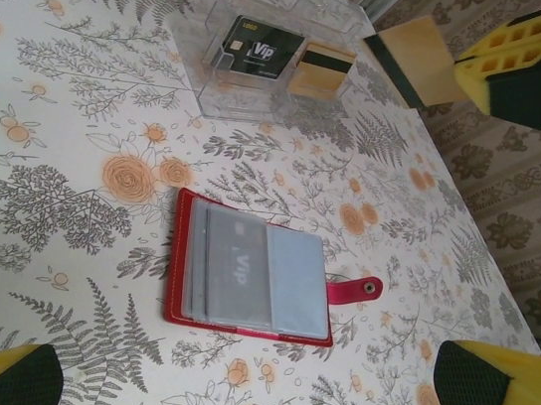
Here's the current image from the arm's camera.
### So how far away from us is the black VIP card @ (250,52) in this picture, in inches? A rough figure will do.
~14 in

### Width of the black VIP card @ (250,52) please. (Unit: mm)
~52 mm

